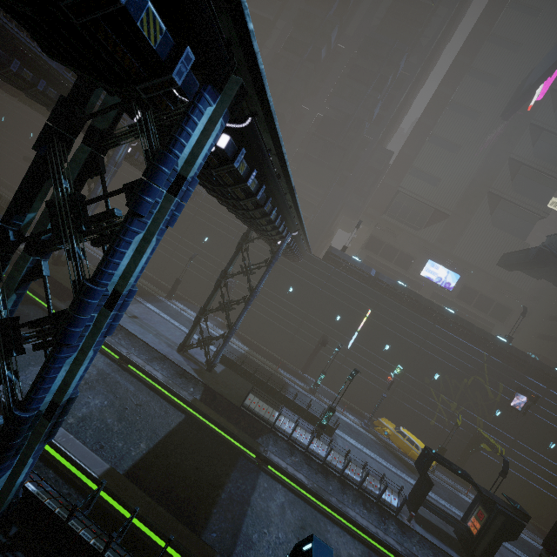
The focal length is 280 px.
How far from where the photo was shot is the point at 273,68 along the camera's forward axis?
4603cm

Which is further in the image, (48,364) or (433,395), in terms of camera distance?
(433,395)

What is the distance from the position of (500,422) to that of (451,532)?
16.0m

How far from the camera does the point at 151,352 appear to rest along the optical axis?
18.5 m

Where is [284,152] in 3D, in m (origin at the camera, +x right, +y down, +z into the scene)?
(0.18, -3.93, 8.70)

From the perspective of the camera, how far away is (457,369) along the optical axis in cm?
2891

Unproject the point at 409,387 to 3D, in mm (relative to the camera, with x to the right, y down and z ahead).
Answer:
(13889, 11582, 29531)

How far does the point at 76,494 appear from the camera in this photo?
30.3 feet

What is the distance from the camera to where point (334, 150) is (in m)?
43.8

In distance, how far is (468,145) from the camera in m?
44.0

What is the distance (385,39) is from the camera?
43.4 m

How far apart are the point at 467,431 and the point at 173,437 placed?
29842mm

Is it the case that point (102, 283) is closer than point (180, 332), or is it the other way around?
point (102, 283)

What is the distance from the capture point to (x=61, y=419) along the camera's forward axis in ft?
22.2

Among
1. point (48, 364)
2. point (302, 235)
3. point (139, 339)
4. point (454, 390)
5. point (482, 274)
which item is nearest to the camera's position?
point (48, 364)

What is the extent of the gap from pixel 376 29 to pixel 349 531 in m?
64.6

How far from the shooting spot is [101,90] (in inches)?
244

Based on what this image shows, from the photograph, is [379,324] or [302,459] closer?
[302,459]

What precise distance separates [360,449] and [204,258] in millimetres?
25104

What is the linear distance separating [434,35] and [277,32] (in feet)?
87.0

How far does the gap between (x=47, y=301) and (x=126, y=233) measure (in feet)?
11.2

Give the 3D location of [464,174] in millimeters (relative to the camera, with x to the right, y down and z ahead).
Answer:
(29273, -16385, 43875)

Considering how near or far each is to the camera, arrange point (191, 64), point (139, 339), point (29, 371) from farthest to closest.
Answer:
1. point (139, 339)
2. point (29, 371)
3. point (191, 64)
